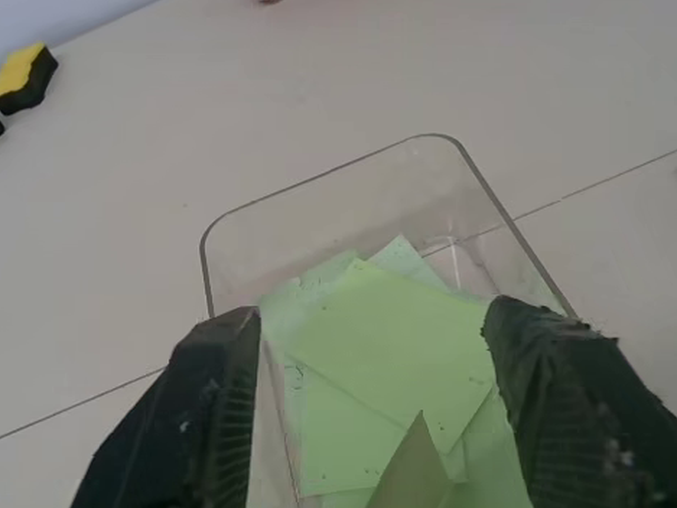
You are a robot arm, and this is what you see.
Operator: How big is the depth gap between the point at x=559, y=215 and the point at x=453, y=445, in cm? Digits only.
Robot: 6.1
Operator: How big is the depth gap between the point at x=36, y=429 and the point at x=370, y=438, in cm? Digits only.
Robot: 5.0
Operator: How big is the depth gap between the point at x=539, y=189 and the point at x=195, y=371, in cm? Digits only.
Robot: 19.9
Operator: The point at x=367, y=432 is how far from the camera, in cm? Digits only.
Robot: 20.8
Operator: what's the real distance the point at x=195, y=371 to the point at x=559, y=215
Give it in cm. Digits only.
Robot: 22.2
